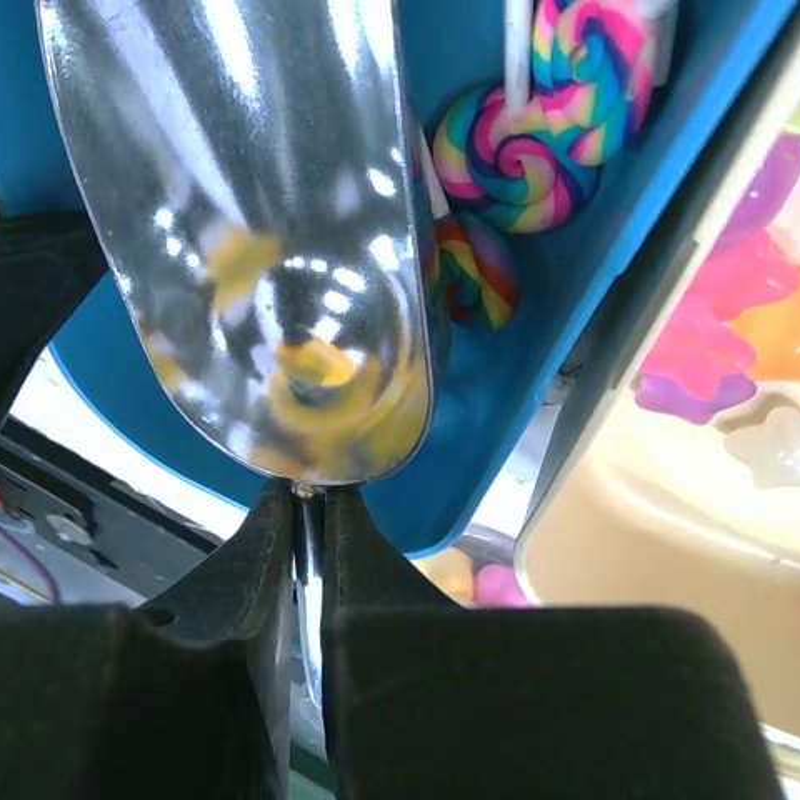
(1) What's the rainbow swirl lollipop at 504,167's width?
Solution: around 2.6 cm
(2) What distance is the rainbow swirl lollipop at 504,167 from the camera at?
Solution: around 10.3 cm
